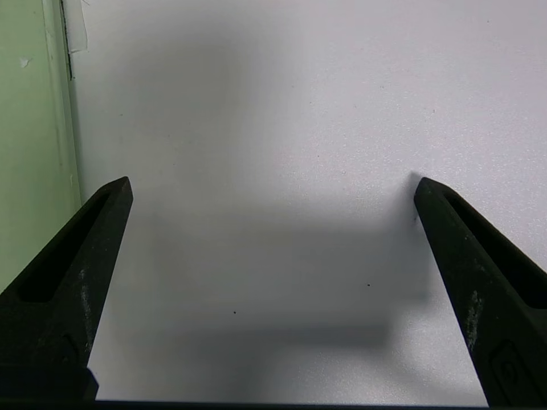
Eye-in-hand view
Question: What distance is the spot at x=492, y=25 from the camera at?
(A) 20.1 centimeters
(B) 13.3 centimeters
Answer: (B) 13.3 centimeters

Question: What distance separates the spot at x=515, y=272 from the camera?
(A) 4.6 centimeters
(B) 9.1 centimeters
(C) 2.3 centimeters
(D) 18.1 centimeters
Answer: (B) 9.1 centimeters

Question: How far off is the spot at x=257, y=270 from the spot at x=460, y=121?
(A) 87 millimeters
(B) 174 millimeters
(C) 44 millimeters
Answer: (A) 87 millimeters

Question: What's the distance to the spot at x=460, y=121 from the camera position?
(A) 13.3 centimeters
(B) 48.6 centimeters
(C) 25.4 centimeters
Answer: (A) 13.3 centimeters

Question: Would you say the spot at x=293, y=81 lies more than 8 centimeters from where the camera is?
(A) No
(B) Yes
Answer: (B) Yes

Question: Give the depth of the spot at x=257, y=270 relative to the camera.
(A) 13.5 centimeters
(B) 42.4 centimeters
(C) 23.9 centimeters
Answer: (A) 13.5 centimeters

